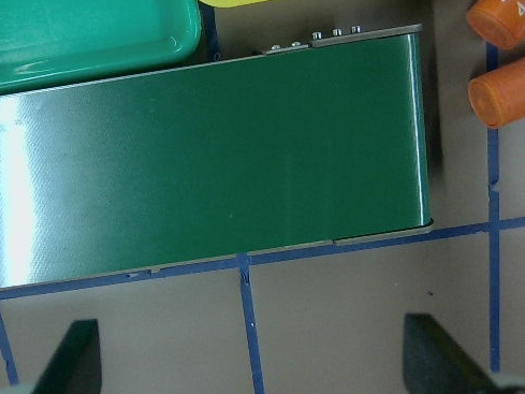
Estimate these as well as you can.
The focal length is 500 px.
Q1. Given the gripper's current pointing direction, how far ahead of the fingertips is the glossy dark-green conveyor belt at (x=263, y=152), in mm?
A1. approx. 221 mm

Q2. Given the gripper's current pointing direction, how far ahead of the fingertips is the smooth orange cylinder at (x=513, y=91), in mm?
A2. approx. 252 mm

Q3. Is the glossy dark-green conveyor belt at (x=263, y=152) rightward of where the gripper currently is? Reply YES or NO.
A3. YES

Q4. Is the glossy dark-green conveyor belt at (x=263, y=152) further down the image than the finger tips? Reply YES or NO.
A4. NO

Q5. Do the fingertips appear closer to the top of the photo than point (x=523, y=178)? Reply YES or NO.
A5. NO

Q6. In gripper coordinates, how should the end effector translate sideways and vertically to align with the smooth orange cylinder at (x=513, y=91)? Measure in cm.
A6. right: 23.1 cm, up: 7.6 cm

